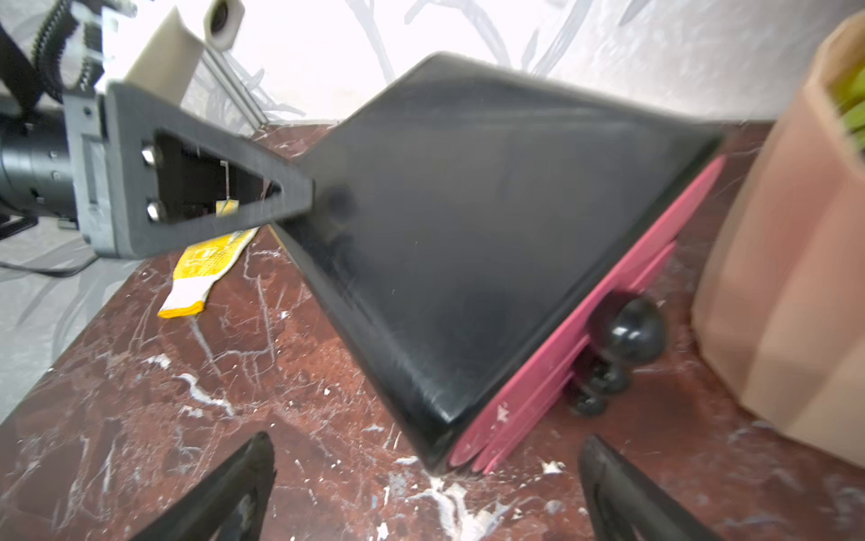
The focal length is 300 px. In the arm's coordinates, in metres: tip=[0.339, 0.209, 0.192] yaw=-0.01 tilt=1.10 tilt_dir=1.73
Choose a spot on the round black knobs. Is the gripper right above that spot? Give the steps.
Round black knobs: pixel (629, 327)
Going straight down, the gripper lands at: (435, 451)
Error right in the picture ≈ 0.077 m
Error up in the picture ≈ 0.041 m
Picture right, in the arm's axes = (cos(yaw), sin(yaw)) = (cos(-0.01), sin(-0.01)) = (1.000, -0.010)
Picture up, in the arm's axes = (-sin(yaw), cos(yaw)) = (0.010, 1.000)
Move = error right × picture right + error up × picture up = 0.077 × (1.000, -0.010) + 0.041 × (0.010, 1.000) = (0.077, 0.040) m
Target = tip + move = (0.339, 0.209) + (0.077, 0.040) = (0.416, 0.249) m
Length of the move = √(0.077² + 0.040²) = 0.087 m
Lined up (within 0.02 m)? 0.087 ≥ 0.02, so no
